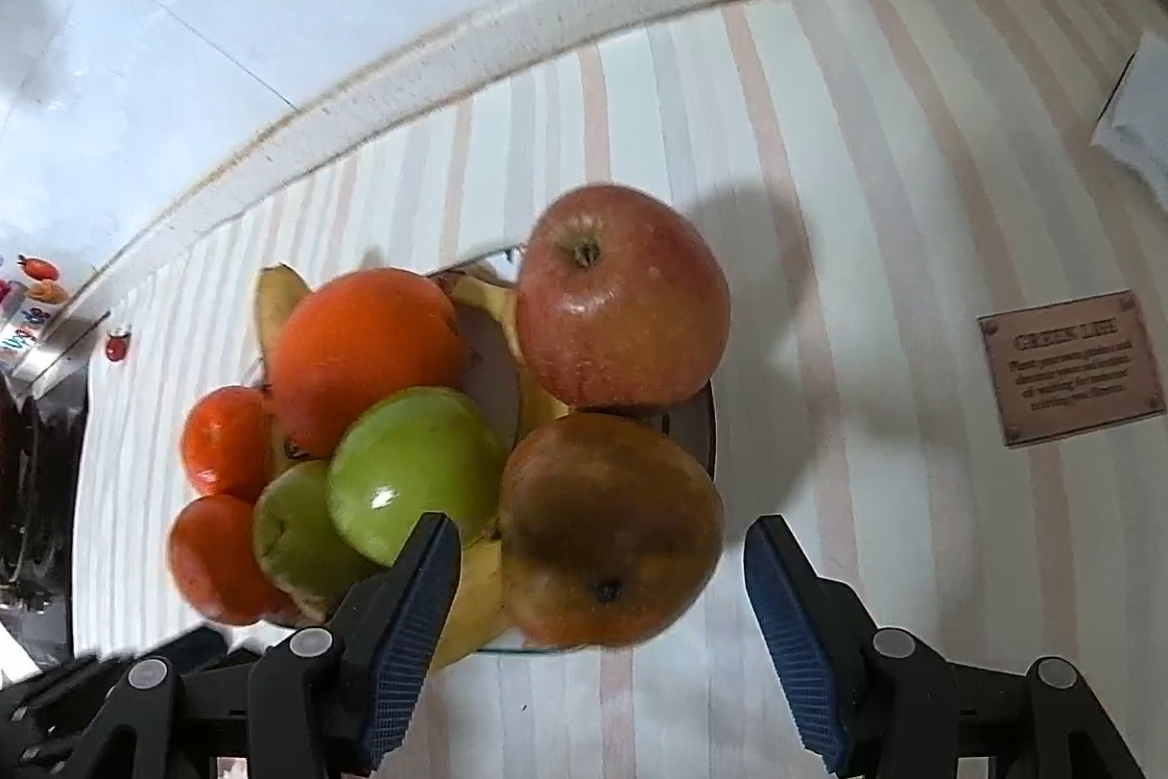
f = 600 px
1. In standard image coordinates, is the x value of the brown plaque less than half the image width?
no
2. Suppose the bruised red apple is rotated so it points at the brown plaque. Does it then point right or left in the camera's view?
right
3. Imagine arms parked at each side of the frame. Which arm, left or right, would need to stretch less to reach the striped cloth at [892, 154]?
right
4. If the picture stays fixed, which way must the frame move to put the striped cloth at [892, 154] in the centre, right or left?
right
